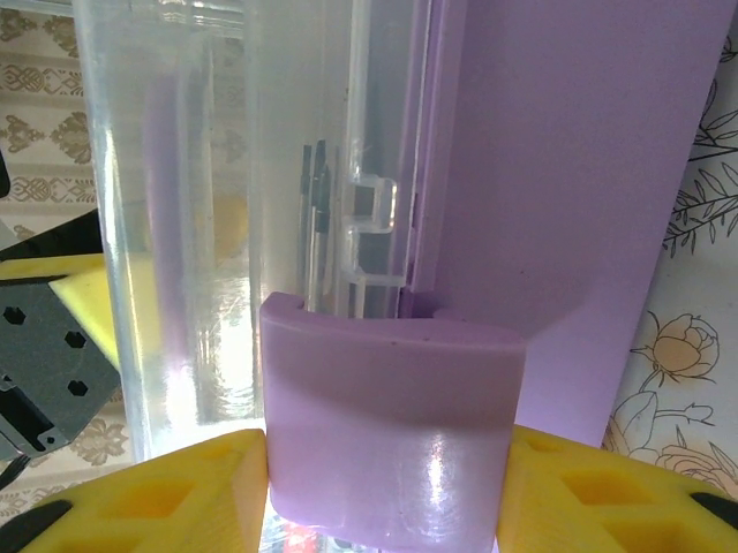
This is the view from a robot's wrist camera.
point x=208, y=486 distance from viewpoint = 0.067 metres
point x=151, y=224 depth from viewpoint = 0.092 metres
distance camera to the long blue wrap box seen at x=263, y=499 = No long blue wrap box in this image
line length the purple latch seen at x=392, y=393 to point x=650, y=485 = 0.040 metres
